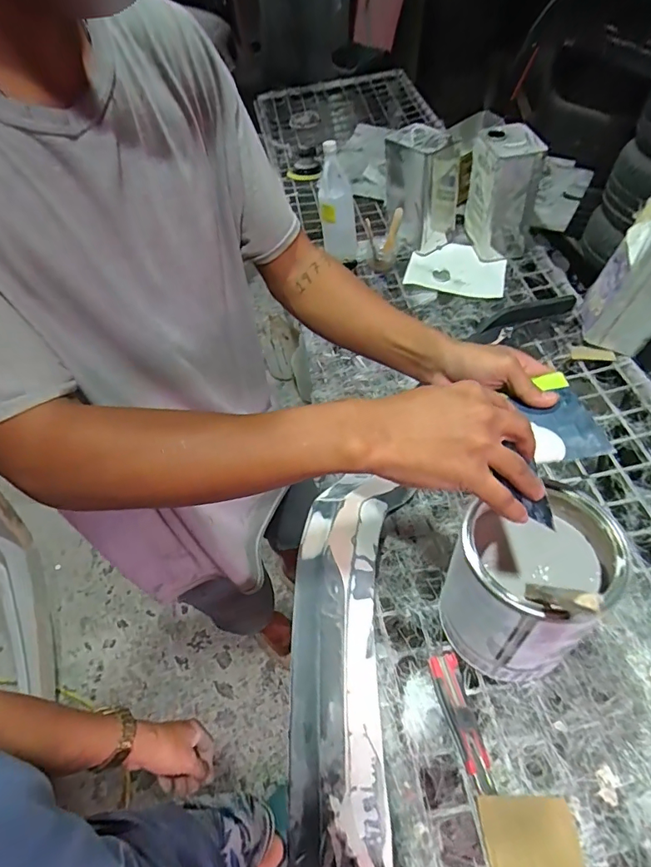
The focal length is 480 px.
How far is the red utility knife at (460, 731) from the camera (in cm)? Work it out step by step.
Edges: (439, 655), (486, 794)
Actual size parallel to the image plane: about 17.5 cm
Size in pixels = sqrt((486 - 439)^2 + (794 - 655)^2) = 147 px
Depth = focal length * actual size / size in pixels = 480 * 17.5 / 147 = 57.1 cm
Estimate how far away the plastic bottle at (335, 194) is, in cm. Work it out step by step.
Edges: (329, 139), (342, 264)
Actual size parallel to the image plane: about 29.7 cm
Size in pixels = sqrt((342 - 329)^2 + (264 - 139)^2) = 126 px
Depth = focal length * actual size / size in pixels = 480 * 29.7 / 126 = 113.1 cm
